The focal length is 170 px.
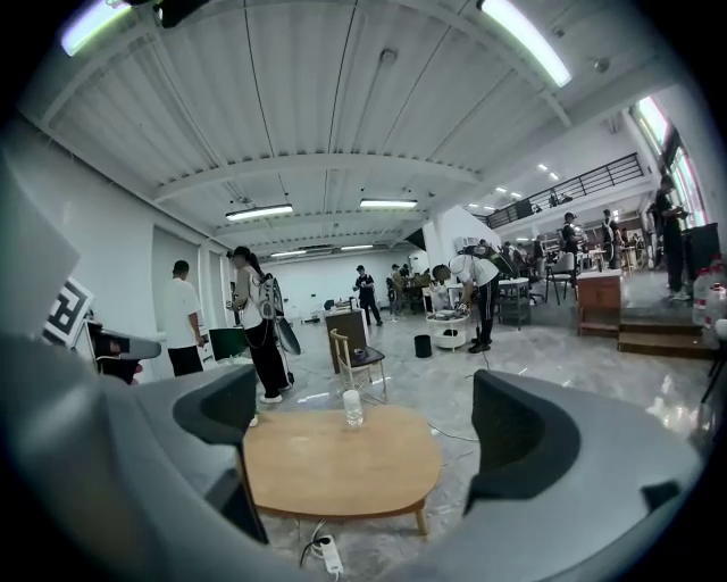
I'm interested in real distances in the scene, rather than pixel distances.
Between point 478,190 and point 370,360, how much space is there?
3745mm

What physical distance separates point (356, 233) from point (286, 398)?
4087 mm

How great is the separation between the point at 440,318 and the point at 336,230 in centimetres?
341.7

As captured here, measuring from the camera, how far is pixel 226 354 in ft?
8.815

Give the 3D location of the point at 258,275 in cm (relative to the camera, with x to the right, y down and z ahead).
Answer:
(-106.6, -10.4, 160.6)

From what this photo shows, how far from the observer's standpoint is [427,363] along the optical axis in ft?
6.433

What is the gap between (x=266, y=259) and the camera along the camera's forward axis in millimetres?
4448

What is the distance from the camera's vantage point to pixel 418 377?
5.478ft

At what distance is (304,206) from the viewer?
3.309m

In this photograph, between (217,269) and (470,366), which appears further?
(217,269)

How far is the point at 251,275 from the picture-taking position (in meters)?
1.548

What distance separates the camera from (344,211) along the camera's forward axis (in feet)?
12.877

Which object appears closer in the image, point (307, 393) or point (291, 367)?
point (307, 393)

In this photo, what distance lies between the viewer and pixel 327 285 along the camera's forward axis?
471.4 centimetres

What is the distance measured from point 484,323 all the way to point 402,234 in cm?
338.0

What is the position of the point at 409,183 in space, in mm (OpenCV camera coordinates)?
(928, -1988, 2971)

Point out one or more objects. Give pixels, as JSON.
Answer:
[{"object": "table", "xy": [341, 467]}, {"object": "glass", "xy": [354, 408]}]

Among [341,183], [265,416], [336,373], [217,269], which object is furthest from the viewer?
[217,269]
